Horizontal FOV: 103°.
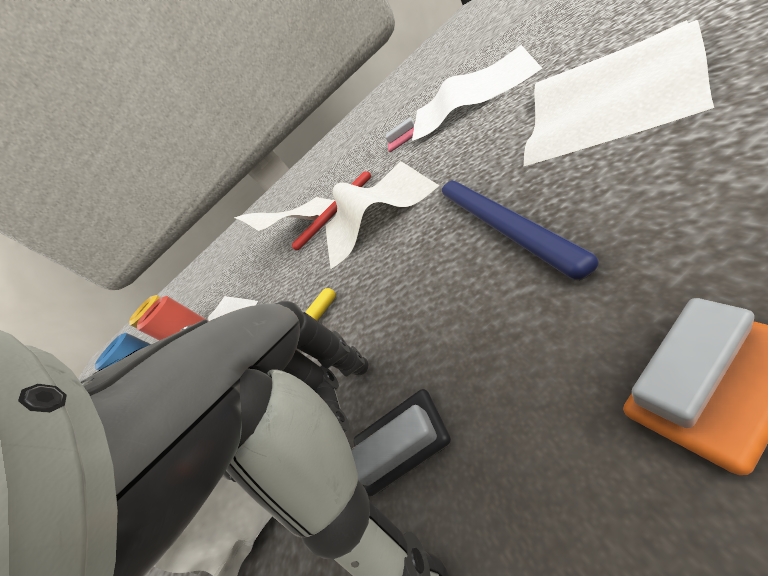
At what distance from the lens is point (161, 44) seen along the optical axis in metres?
0.87

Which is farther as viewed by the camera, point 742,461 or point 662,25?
point 662,25

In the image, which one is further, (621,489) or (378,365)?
(378,365)

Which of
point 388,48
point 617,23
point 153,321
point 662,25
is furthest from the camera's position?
point 388,48

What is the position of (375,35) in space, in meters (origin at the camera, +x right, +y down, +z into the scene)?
(-0.030, -0.894, 1.082)

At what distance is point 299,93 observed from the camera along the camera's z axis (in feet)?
3.47

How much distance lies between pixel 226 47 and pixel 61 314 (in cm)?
164.3

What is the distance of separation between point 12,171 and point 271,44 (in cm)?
82.7

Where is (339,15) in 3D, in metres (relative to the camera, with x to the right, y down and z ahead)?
(-0.147, -0.903, 1.013)

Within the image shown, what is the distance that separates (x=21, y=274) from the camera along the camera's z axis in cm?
147.8

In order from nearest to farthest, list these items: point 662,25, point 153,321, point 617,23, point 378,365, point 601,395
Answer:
point 601,395 < point 378,365 < point 662,25 < point 617,23 < point 153,321

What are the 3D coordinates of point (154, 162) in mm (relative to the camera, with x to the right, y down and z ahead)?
(-733, -401, 976)

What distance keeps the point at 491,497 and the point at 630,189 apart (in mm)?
155

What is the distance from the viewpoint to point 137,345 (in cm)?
33.7

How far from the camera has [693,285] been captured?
11.1 centimetres

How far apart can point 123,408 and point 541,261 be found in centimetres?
16.5

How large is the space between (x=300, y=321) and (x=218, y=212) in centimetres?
187.6

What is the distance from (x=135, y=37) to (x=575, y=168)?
1217 mm

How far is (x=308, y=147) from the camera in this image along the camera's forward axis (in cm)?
175.8

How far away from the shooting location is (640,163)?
0.516 ft

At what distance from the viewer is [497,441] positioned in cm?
11.7

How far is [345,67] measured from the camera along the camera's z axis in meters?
1.09

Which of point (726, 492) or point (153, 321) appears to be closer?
point (726, 492)
